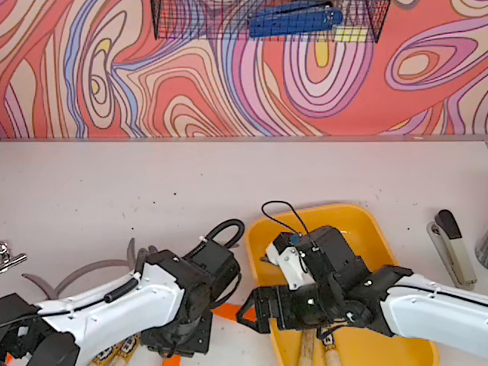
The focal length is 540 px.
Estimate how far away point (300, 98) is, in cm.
119.3
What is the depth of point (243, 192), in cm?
113.2
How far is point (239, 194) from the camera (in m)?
1.127
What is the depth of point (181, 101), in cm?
118.9
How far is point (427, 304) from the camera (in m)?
0.594
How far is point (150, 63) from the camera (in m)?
1.123
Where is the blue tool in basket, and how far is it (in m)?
(321, 13), 0.881 m
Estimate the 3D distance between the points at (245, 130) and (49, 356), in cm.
87.0
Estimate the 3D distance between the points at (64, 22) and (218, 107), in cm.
36.2
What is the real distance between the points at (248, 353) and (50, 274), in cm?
39.2
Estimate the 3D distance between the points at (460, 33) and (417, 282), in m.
0.651
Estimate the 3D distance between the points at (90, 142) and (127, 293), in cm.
77.1
